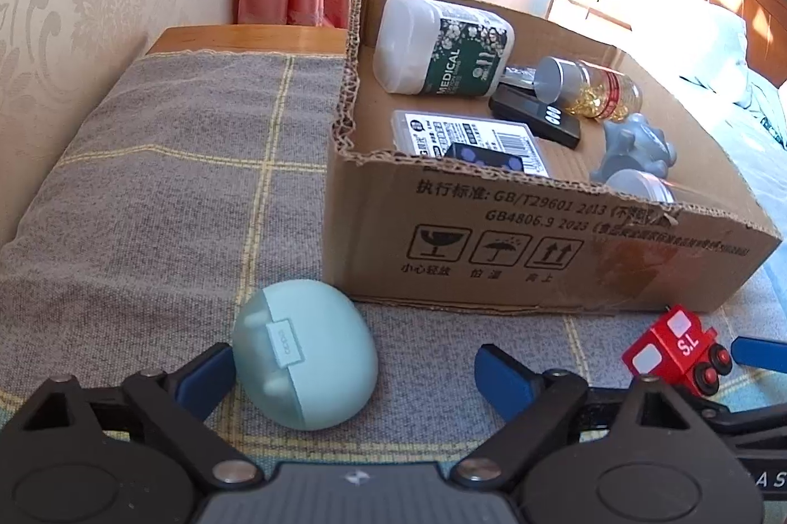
If x were measured leftward from the right edge, which of the capsule bottle at pixel (591, 87) and the image centre would have the higher x, the centre or the object?

the centre

Looking at a transparency of this image from its reverse side, is the capsule bottle at pixel (591, 87) to the right or left?

left

